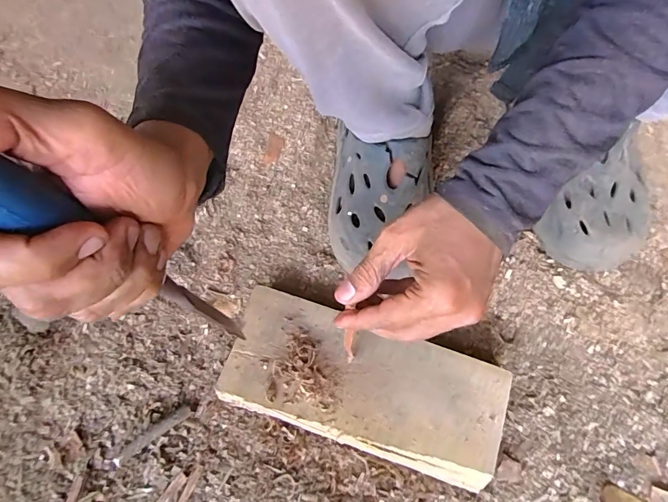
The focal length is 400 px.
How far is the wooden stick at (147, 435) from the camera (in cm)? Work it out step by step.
Edge pixels: (113, 462), (189, 407)
Real span ≈ 9.0 cm
Apparent span = √((189 − 113)² + (462 − 407)²) = 94 px
Depth = focal length × real span / apparent span = 400 × 9.0 / 94 = 38.3 cm
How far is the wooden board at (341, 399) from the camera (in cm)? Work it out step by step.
Edge pixels: (233, 343), (501, 441)
Real span ≈ 27.3 cm
Apparent span = √((501 − 233)² + (441 − 343)²) = 285 px
Depth = focal length × real span / apparent span = 400 × 27.3 / 285 = 38.3 cm
